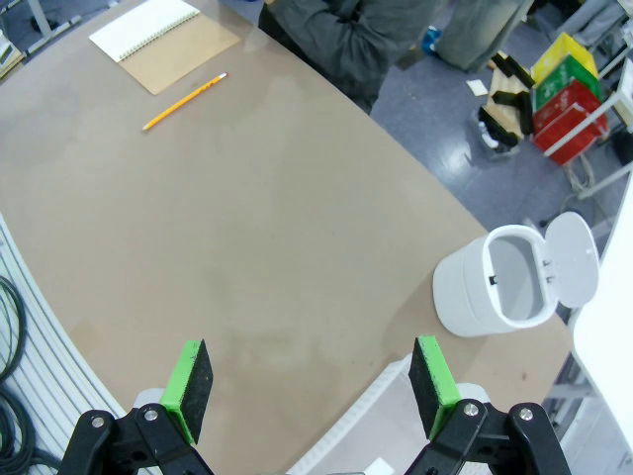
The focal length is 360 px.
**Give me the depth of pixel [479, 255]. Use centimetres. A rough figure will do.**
About 41 centimetres from the camera.

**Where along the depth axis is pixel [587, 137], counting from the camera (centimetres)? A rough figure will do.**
Roughly 158 centimetres from the viewpoint.

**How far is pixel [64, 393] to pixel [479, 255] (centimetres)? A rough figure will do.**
Somewhere around 71 centimetres.

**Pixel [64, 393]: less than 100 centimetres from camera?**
yes

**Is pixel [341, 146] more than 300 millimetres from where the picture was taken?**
yes

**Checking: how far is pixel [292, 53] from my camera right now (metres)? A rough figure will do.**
The camera is 0.61 metres from pixel [292, 53].

